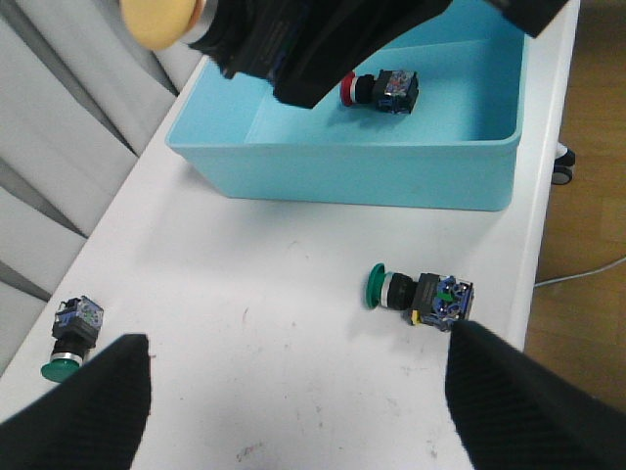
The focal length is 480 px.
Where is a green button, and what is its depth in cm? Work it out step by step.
Position in the image: (60, 369)
Edge pixels: (44, 377), (76, 361)
Apparent size = √((76 - 44)² + (377 - 361)²) = 36 px
Real size ≈ 3.1 cm
Depth = focal length · real size / apparent size = 480 · 3.1 / 36 = 41.3 cm
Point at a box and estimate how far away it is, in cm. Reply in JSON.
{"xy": [444, 156], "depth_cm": 34.9}
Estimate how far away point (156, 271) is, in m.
0.503
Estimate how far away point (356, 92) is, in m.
0.502
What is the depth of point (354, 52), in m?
0.185
